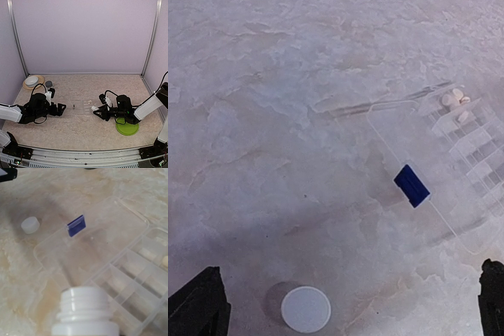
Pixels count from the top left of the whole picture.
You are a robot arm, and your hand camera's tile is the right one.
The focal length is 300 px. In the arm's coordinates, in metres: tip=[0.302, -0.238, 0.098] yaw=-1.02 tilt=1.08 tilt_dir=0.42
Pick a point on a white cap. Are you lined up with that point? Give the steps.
White cap: pixel (306, 309)
Going straight down, the gripper lands at: (320, 299)
Gap right in the image ≈ -0.008 m
Gap up in the image ≈ -0.006 m
Image right, in the arm's axes = (cos(yaw), sin(yaw)) = (cos(-1.02), sin(-1.02)) = (0.523, -0.852)
Image up, in the arm's axes = (-sin(yaw), cos(yaw)) = (0.852, 0.523)
Move = gap right × image right + gap up × image up = -0.008 × (0.523, -0.852) + (-0.006) × (0.852, 0.523) = (-0.009, 0.004) m
New position = tip + move = (0.302, -0.238) + (-0.009, 0.004) = (0.293, -0.234) m
Length of the move = √((-0.009)² + 0.004²) = 0.010 m
Lined up (within 0.02 m)? 0.010 < 0.02, so yes
